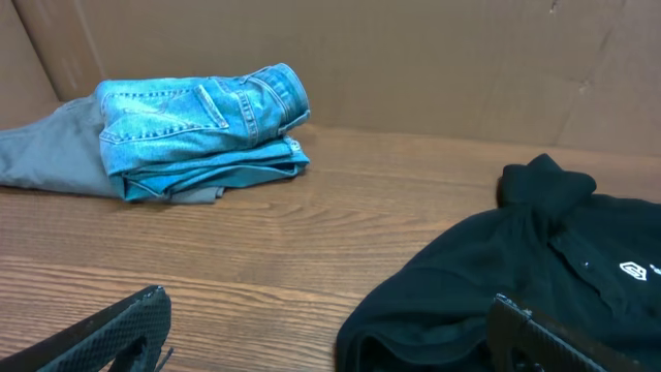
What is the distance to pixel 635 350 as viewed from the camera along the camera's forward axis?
0.869 feet

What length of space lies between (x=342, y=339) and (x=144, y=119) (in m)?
0.318

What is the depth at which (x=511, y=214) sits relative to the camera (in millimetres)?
368

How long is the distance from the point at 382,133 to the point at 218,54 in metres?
0.307

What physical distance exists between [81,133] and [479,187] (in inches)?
21.15

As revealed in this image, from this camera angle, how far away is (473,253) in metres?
0.318

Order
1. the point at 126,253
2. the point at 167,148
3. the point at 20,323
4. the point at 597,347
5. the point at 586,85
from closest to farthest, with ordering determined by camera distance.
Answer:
the point at 597,347 < the point at 20,323 < the point at 126,253 < the point at 167,148 < the point at 586,85

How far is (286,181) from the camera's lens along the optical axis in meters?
0.442

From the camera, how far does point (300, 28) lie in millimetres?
517

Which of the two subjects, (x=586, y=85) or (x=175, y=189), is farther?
(x=586, y=85)

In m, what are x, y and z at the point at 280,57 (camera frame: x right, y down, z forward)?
(-0.084, -0.212, 0.545)

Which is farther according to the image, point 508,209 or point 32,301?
point 508,209

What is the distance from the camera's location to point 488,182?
0.478m

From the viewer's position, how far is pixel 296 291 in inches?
11.53

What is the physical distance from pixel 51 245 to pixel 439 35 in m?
0.554

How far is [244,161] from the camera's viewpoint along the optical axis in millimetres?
403

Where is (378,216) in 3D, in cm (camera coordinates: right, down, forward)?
(5.4, 3.4, 39.3)

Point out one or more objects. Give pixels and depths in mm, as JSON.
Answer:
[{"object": "brown cardboard wall", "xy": [413, 63], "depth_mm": 535}]
